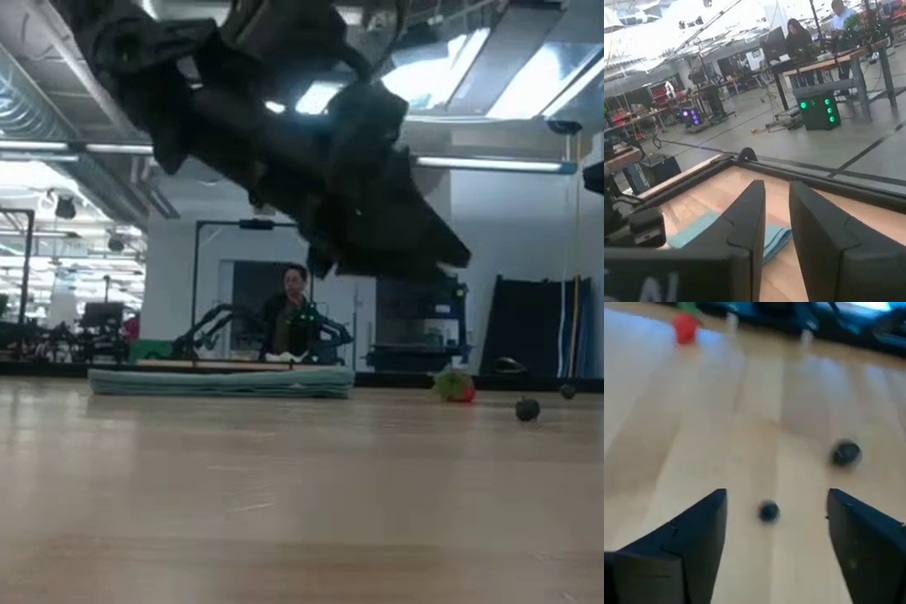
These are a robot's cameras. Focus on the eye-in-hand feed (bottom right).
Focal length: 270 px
(1) From the wrist camera view, how far is the small dark berry seen at 767,512 from the fingertips (centimeters)?
Solution: 9.6cm
